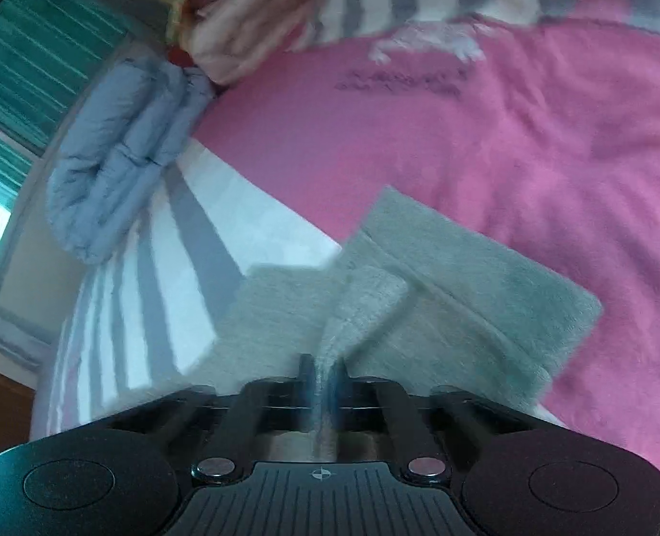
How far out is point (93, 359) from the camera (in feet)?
1.814

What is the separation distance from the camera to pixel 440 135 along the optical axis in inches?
9.16

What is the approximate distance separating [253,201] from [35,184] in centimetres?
161.3

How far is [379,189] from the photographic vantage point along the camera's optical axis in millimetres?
246

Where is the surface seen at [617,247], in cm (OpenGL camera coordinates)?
(12.8, 1.1, -12.3)

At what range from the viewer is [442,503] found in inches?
1.85

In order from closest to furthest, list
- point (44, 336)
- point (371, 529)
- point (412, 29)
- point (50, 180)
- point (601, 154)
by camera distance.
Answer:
point (371, 529), point (601, 154), point (412, 29), point (50, 180), point (44, 336)

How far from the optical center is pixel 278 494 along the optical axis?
0.050 metres

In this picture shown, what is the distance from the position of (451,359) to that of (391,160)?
16.4 cm

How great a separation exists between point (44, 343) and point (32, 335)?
0.105m

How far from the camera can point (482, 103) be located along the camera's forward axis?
220 mm

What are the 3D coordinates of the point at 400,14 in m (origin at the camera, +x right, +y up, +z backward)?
(0.091, 0.323, -0.368)

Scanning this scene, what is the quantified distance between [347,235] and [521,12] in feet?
0.899

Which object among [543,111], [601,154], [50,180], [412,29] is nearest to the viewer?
[601,154]

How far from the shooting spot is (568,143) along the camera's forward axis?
0.536 feet

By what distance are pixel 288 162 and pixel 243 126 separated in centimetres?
21.4

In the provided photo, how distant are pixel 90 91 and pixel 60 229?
1.011m

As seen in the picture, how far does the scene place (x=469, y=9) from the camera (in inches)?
11.16

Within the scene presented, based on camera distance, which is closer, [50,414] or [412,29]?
[412,29]

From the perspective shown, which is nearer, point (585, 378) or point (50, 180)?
point (585, 378)

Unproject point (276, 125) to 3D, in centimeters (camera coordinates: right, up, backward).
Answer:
(-6.7, 18.2, -42.9)

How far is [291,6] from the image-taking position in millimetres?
671

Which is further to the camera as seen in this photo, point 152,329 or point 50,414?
point 50,414
